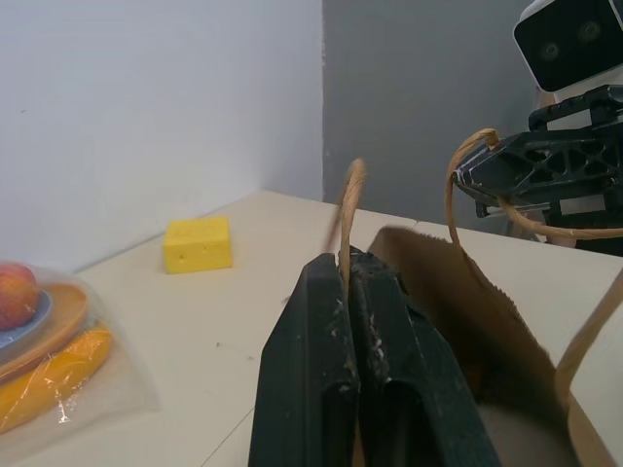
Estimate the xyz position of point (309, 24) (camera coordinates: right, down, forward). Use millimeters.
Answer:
(-6, -492, 884)

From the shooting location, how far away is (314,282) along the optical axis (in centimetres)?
7.4

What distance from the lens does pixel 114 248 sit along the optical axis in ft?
2.018

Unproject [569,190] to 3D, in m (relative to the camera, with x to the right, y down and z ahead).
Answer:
(0.098, -0.018, 0.145)

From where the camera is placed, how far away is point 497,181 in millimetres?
151

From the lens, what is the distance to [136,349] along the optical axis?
414 millimetres

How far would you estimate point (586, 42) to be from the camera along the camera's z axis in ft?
0.530

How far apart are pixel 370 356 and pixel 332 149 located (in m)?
1.011

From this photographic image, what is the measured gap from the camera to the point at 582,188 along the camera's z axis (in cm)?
14.4

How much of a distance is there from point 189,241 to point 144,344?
170mm

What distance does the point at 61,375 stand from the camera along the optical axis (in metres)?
0.350

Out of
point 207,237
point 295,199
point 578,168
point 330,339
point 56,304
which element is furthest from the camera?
point 295,199

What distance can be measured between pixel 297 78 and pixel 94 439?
31.54 inches

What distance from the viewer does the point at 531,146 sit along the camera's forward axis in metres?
0.155

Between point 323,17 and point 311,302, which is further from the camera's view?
point 323,17

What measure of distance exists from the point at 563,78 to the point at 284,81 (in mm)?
765

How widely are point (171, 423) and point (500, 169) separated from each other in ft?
1.081

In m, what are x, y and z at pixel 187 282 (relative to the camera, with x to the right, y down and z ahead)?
(-0.174, 0.064, 0.541)

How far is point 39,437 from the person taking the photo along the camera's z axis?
321 mm

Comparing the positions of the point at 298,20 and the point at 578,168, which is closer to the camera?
the point at 578,168

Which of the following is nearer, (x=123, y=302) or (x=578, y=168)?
(x=578, y=168)

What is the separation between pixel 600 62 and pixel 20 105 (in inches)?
22.95

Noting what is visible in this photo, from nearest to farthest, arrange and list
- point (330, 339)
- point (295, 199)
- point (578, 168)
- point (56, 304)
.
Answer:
point (330, 339)
point (578, 168)
point (56, 304)
point (295, 199)
